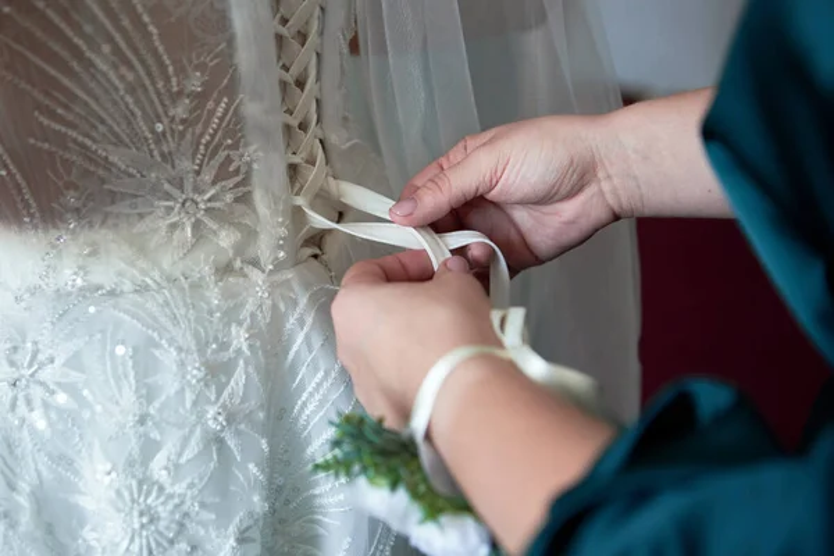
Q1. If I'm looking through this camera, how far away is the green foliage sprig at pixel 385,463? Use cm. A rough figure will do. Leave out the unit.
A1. 61

